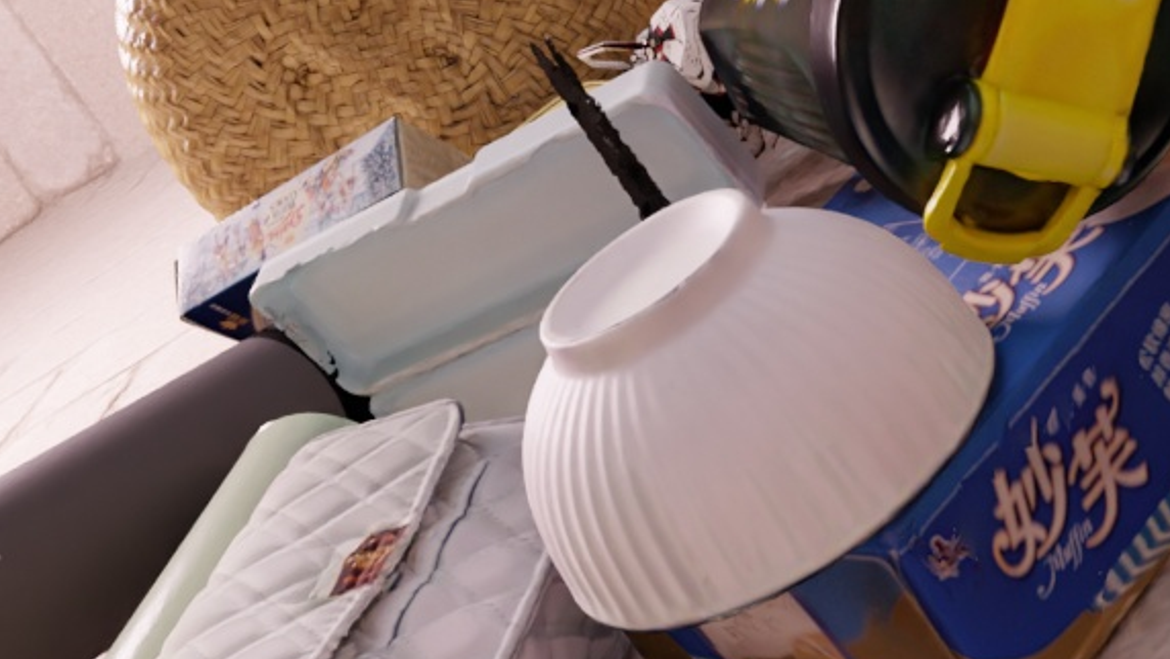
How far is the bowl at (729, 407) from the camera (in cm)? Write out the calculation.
Edge pixels: (526, 407), (981, 407)
Actual size ~ 10.7 cm
Size in pixels = 981 - 526 = 455 px
Focal length ~ 1880 px
Distance from the camera = focal length * actual size / size in pixels = 1880 * 10.7 / 455 = 44.2 cm
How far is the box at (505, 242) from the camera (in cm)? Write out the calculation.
Edge pixels: (328, 373), (746, 150)
Actual size ~ 17.1 cm
Size in pixels = sqrt((746 - 328)**2 + (373 - 150)**2) = 474 px
Distance from the camera = focal length * actual size / size in pixels = 1880 * 17.1 / 474 = 67.8 cm
